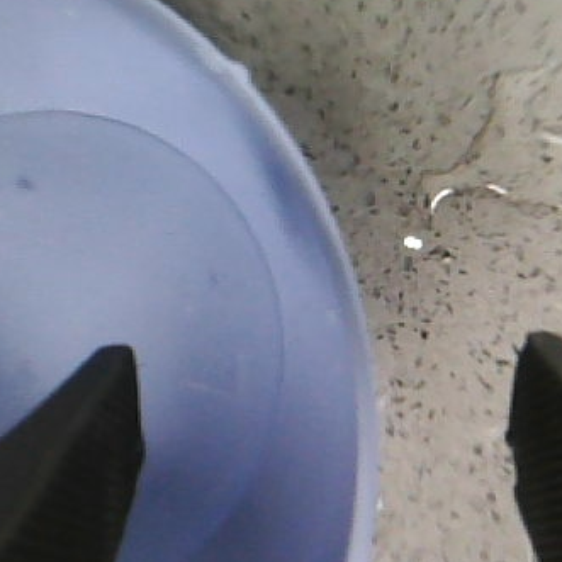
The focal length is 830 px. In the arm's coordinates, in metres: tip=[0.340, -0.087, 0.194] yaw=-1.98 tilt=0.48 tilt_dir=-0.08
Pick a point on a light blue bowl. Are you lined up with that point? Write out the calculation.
Light blue bowl: at (33, 175)
Spot straight below the gripper: (338, 398)
Gap right in the picture ≈ -0.080 m
Gap up in the picture ≈ 0.041 m
Picture right, in the arm's axes = (cos(yaw), sin(yaw)) = (cos(-1.98), sin(-1.98)) = (-0.398, -0.917)
Picture up, in the arm's axes = (-sin(yaw), cos(yaw)) = (0.917, -0.398)
Move = gap right × picture right + gap up × picture up = -0.080 × (-0.398, -0.917) + 0.041 × (0.917, -0.398) = (0.069, 0.057) m
New position = tip + move = (0.340, -0.087) + (0.069, 0.057) = (0.409, -0.030) m
Distance to move = √(0.069² + 0.057²) = 0.089 m
Lined up (within 0.02 m)? 0.089 ≥ 0.02, so no
